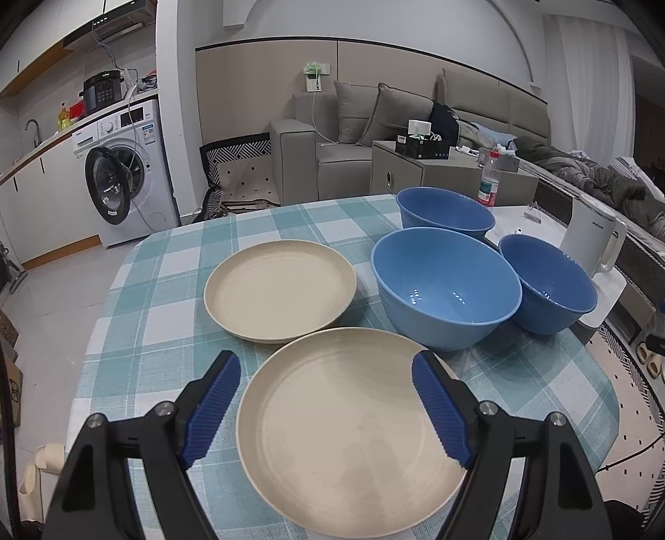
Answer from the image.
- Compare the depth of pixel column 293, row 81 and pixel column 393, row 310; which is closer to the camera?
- Pixel column 393, row 310
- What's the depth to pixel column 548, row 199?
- Approx. 1200mm
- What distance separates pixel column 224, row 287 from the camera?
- Approx. 349mm
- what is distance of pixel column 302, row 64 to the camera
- Approx. 1537mm
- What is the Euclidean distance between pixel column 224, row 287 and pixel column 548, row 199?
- Approx. 1759mm
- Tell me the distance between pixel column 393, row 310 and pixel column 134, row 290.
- Approx. 399mm
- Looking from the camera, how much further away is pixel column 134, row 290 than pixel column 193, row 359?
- Approx. 91mm
